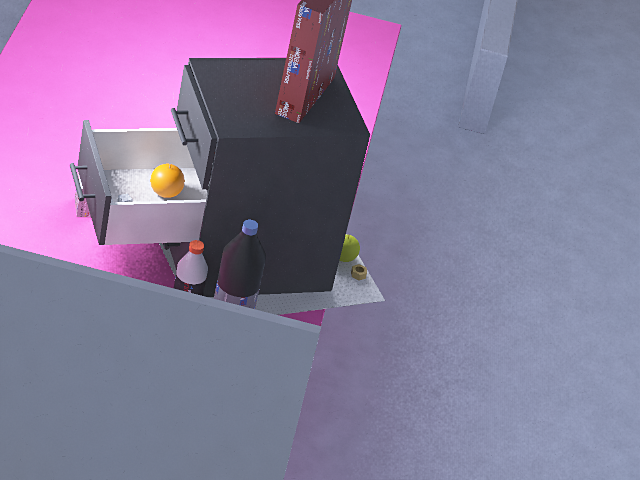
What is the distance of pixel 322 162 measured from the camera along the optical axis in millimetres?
3954

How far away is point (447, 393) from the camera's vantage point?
5.005 meters

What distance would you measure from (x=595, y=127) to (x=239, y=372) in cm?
296.1

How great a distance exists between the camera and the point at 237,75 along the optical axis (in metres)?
4.021

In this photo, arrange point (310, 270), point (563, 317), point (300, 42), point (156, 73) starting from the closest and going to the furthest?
point (300, 42), point (310, 270), point (156, 73), point (563, 317)

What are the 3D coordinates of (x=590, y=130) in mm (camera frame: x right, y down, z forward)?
(854, -346, 6071)

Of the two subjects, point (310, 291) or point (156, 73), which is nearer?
point (310, 291)

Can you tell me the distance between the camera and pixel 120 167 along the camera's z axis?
4154 mm

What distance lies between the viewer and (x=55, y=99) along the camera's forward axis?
456.6 centimetres

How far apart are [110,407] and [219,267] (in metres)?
0.664

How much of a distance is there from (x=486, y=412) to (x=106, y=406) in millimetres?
1715

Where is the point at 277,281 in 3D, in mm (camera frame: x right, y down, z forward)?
(-92, 89, 4143)

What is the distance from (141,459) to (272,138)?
2.403 ft

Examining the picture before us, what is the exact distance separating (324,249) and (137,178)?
432 mm

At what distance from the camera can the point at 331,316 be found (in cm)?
515.6

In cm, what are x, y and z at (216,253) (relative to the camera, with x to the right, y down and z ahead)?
(-21.8, 2.8, 404.1)

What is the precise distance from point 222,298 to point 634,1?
3.257 m

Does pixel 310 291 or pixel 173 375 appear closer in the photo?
pixel 173 375

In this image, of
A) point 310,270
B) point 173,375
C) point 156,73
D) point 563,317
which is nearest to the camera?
point 173,375

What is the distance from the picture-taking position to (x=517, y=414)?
4992 millimetres

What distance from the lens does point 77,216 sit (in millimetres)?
4244

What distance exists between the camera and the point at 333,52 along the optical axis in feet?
13.045

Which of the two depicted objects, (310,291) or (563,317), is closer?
(310,291)
